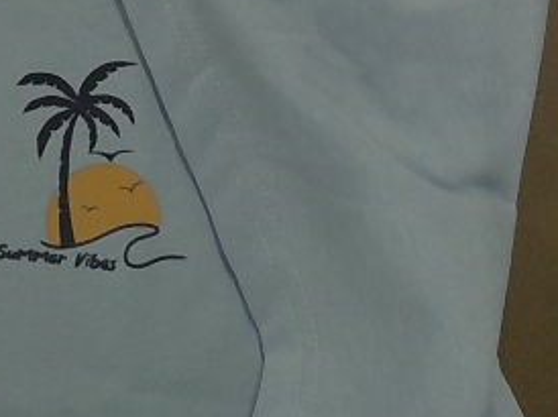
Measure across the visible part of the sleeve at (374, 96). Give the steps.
Physical size ≈ 12.5 cm
Endpoints: (143, 62), (527, 120)
Size in the image = √((527 - 143)² + (120 - 62)²) = 388 px
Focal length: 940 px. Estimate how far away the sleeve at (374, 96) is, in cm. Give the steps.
Distance = focal length × physical size / size in the image = 940 × 12.5 / 388 = 30.3 cm
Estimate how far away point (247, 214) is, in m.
0.30
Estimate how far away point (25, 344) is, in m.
0.30
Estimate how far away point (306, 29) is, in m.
0.31
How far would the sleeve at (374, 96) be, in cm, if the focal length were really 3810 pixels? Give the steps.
Distance = focal length × physical size / size in the image = 3810 × 12.5 / 388 = 122.7 cm
